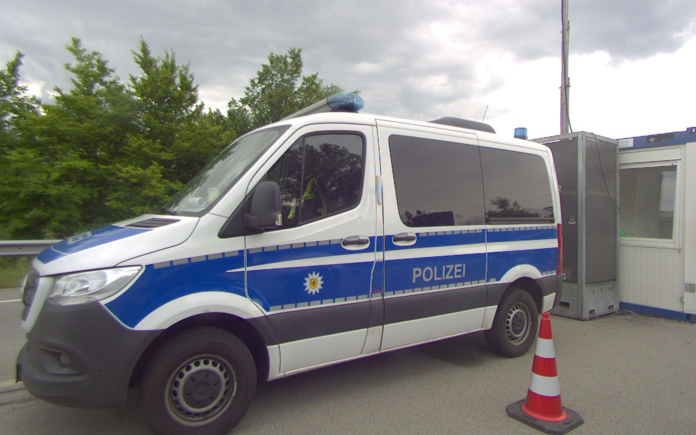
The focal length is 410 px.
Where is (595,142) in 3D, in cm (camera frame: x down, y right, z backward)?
(-115, 390, -636)

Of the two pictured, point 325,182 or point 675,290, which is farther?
point 675,290

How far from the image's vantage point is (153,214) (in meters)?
2.59

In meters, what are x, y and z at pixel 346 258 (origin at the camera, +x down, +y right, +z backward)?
(0.30, -0.01, -3.18)

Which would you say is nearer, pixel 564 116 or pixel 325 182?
pixel 325 182

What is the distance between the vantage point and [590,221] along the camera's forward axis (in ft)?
20.5

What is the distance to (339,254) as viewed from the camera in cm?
318

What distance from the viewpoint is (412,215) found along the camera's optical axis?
11.8ft

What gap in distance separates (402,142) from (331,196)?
0.77 metres

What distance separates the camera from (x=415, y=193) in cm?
369

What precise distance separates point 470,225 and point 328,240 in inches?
62.2

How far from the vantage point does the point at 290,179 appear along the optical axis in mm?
4594

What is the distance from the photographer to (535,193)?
4361 millimetres

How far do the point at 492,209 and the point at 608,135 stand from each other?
12.1 ft

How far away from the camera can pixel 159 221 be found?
2631mm

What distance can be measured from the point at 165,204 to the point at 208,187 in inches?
17.1

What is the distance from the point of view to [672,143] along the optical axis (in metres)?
6.14

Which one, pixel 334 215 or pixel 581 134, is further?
pixel 581 134

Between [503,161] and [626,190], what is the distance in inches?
296

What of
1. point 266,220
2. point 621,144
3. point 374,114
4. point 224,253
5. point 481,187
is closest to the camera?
point 224,253

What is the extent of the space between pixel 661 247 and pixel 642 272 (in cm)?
49

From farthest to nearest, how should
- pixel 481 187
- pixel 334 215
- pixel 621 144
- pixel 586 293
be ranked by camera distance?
pixel 621 144 → pixel 586 293 → pixel 481 187 → pixel 334 215

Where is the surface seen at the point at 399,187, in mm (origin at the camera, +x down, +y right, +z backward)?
(-241, 436, -3447)
